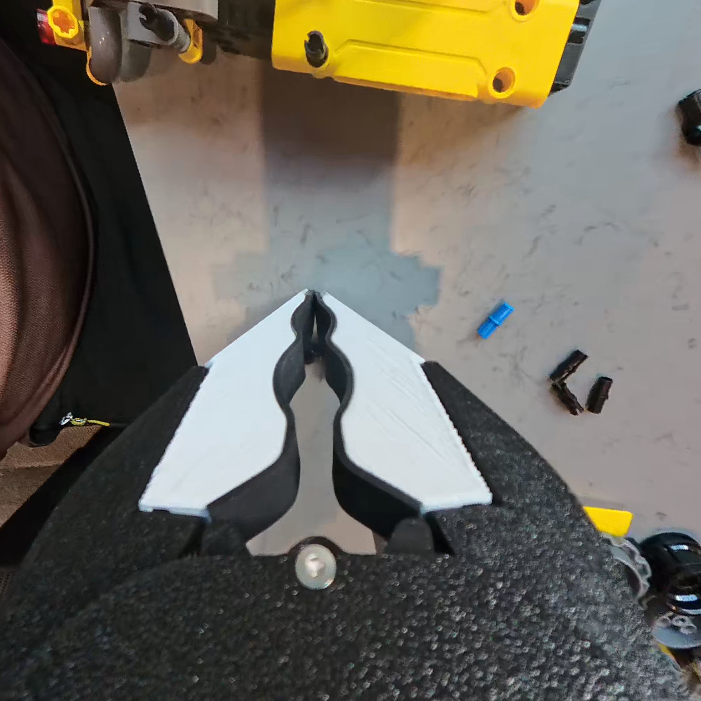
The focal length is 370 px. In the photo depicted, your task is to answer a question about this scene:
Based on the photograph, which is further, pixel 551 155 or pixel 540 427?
pixel 540 427

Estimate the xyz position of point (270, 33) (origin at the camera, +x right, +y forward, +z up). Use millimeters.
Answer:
(-23, 95, 88)

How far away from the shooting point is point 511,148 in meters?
0.13

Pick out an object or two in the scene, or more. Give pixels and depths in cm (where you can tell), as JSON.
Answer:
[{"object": "blue pin", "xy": [495, 319], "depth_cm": 15.1}, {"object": "small black pin", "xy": [311, 352]}]

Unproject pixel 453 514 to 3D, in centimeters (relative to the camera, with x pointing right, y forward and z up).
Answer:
(1.7, 6.6, -2.8)

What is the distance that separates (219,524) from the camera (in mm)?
60

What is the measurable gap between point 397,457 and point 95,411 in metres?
0.31

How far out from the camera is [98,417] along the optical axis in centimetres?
29.4

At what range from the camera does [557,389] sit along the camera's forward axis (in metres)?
0.17

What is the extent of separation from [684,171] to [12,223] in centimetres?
30.4

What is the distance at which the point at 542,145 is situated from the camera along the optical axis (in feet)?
0.42

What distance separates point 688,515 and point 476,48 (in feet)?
0.74

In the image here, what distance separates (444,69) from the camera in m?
0.09

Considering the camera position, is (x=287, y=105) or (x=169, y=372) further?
(x=169, y=372)

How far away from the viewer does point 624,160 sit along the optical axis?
0.13m

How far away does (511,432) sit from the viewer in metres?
0.08

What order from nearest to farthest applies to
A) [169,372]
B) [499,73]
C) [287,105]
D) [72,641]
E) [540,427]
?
[72,641], [499,73], [287,105], [540,427], [169,372]
